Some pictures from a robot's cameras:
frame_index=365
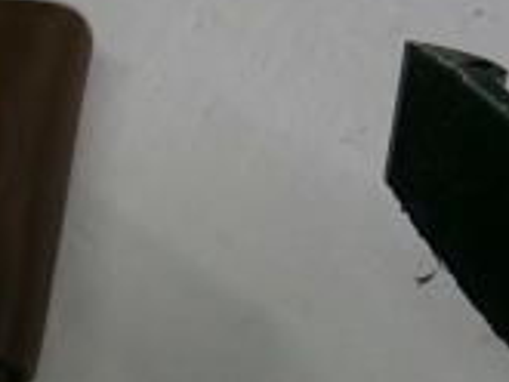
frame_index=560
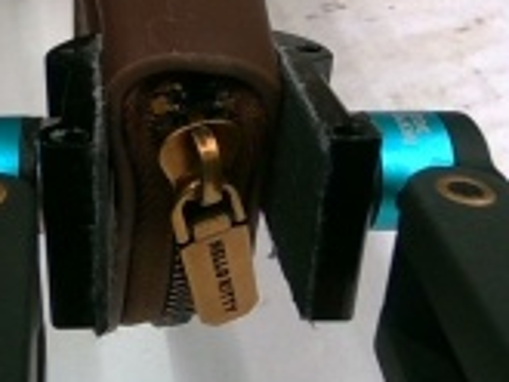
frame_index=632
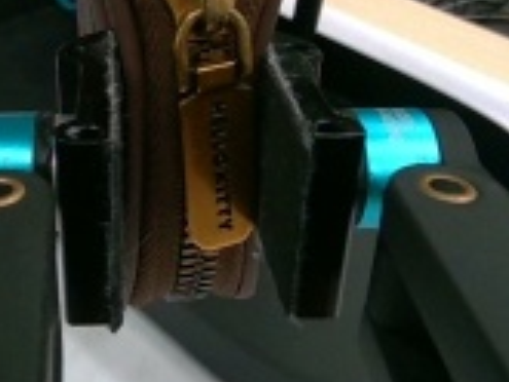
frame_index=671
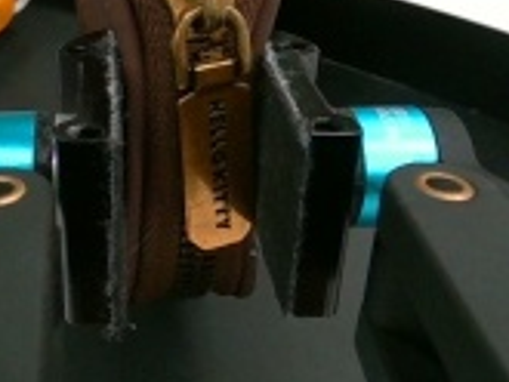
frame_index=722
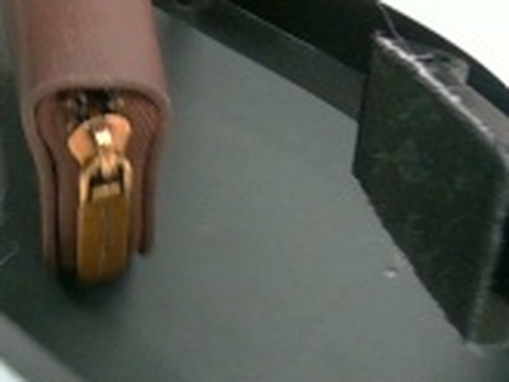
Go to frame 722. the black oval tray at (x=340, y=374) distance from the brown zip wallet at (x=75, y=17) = 10.9 cm
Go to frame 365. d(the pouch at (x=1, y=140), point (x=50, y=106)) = 1.6 cm
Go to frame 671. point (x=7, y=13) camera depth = 20.7 cm
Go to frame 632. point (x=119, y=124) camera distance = 8.9 cm
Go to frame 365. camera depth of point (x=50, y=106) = 15.8 cm
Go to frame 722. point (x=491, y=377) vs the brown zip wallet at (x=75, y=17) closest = the brown zip wallet at (x=75, y=17)
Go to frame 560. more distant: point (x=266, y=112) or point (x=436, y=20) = point (x=436, y=20)
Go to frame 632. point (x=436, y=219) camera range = 7.7 cm
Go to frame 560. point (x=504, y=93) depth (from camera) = 23.3 cm
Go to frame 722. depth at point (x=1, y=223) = 17.4 cm
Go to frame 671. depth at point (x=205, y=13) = 10.2 cm
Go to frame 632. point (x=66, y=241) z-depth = 8.6 cm
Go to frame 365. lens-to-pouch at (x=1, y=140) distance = 14.9 cm
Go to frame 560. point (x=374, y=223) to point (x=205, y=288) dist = 2.6 cm
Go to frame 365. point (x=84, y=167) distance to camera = 17.6 cm
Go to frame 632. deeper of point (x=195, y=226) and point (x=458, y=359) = point (x=195, y=226)
